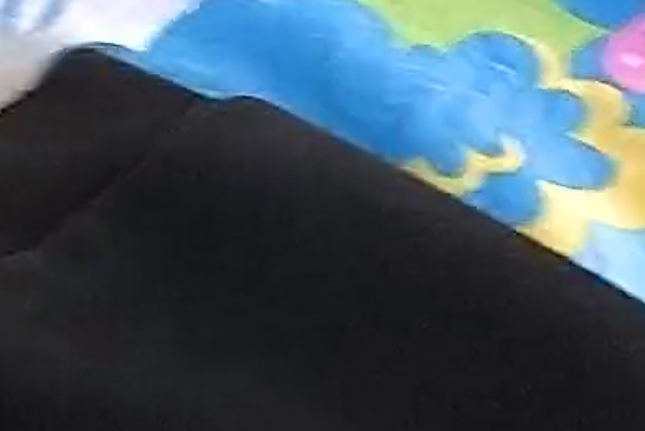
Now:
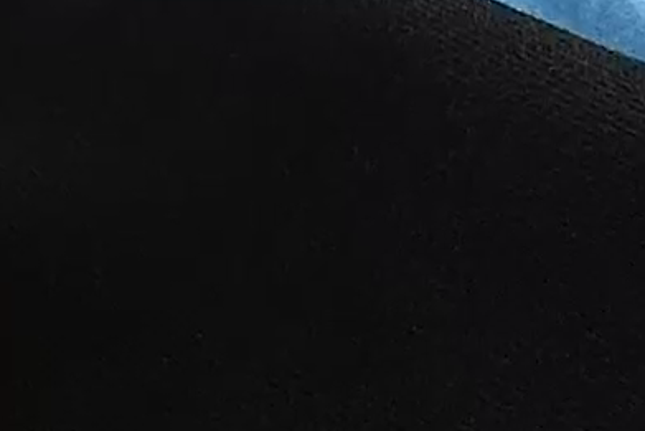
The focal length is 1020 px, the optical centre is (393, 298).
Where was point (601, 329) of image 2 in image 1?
out of view
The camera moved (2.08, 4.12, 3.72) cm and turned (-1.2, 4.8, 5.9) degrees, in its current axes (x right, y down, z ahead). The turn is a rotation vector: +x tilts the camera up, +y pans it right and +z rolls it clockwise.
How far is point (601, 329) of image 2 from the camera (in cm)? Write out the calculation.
Same point in image 1: out of view, so can't triangulate
Depth: about 12.0 cm
